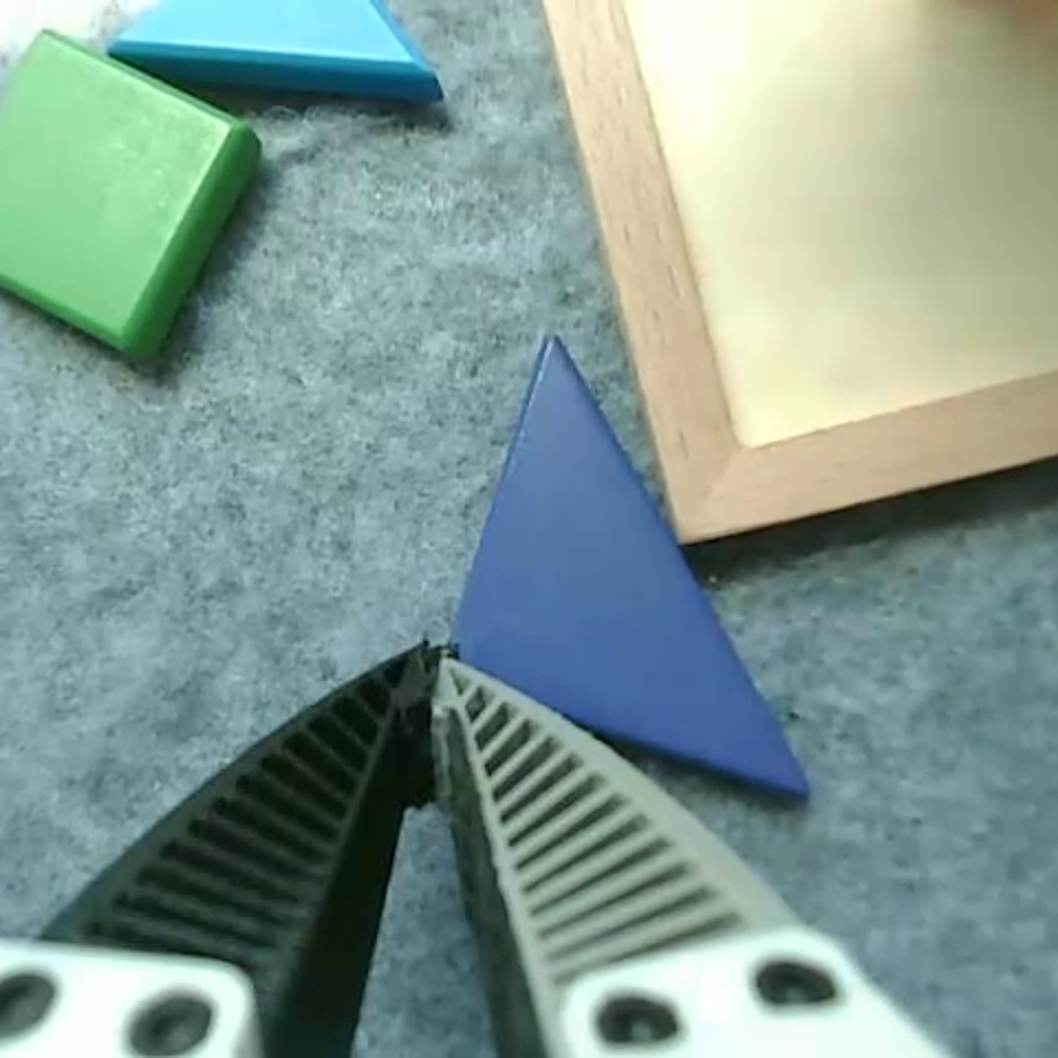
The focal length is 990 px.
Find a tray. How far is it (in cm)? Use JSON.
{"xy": [631, 223], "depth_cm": 12.8}
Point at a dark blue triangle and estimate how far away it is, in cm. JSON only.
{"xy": [609, 596], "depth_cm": 12.5}
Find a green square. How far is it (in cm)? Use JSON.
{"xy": [91, 186], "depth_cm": 13.6}
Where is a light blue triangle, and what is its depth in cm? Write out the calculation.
Location: (289, 47)
Opposite edges: (120, 33), (422, 53)
Size in the image = sqrt((422 - 120)**2 + (53 - 33)**2) = 303 px
Real size ~ 4.2 cm
Distance = focal length * real size / size in the image = 990 * 4.2 / 303 = 13.7 cm
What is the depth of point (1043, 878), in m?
0.122
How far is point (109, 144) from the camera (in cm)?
13.6
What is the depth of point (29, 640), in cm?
14.4
